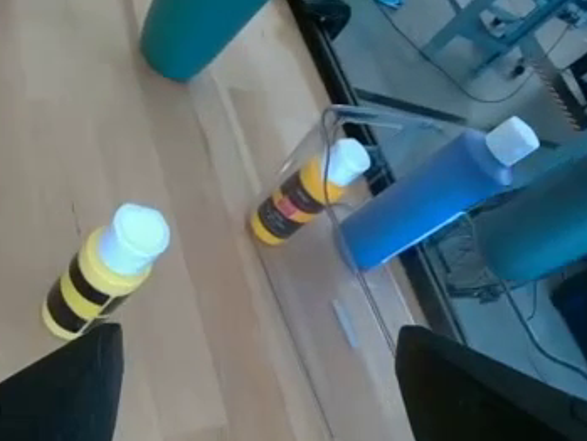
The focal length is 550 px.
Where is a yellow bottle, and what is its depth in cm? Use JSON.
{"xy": [125, 244], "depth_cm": 23.7}
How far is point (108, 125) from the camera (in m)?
0.400
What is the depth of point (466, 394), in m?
0.082
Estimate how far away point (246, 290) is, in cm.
39.4
